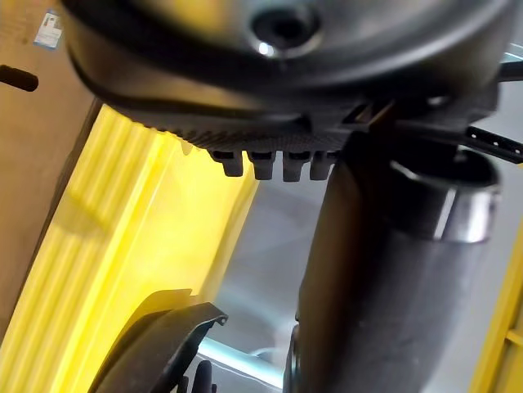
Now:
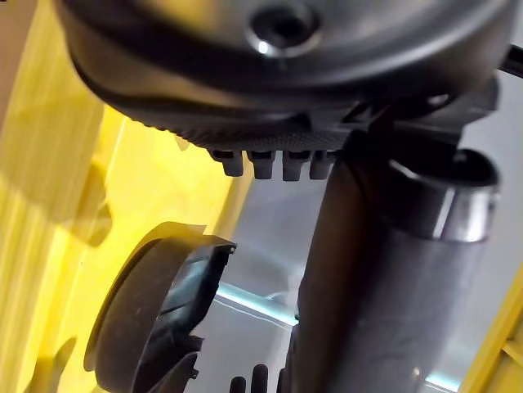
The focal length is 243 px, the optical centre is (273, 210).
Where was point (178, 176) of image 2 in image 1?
[176, 250]
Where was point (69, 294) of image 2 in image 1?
[84, 359]
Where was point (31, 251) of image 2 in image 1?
[64, 326]
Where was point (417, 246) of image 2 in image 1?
on the gripper
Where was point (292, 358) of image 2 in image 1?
on the gripper
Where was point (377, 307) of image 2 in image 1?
on the gripper
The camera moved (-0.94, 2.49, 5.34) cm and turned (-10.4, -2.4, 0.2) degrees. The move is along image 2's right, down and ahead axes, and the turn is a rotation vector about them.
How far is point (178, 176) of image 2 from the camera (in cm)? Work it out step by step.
In image 1: (176, 250)
Lens distortion: small
With the camera's turn undone = (176, 250) rotated by (10.4, 2.4, -0.2) degrees = (189, 206)
Disparity in y = 206 - 176 = 30 px
Pixels from centre = 206 - 210 = -4 px
Depth = (focal length * move down - pixels from centre * move ahead) / disparity = (243 * 2.49 - (-4) * 5.34) / 30 = (605.07 - (-21.36)) / 30 = 626.43 / 30 = 20.9 cm
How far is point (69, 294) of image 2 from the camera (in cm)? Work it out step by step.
In image 1: (84, 359)
Lens distortion: small
With the camera's turn undone = (84, 359) rotated by (10.4, 2.4, -0.2) degrees = (115, 301)
Disparity in x = 115 - 69 = 46 px
Pixels from centre = 115 - 273 = -158 px
Depth = (focal length * move right - pixels from centre * move ahead) / disparity = (243 * (-0.94) - (-158) * 5.34) / 46 = (-228.42 - (-843.72)) / 46 = 615.3 / 46 = 13.4 cm
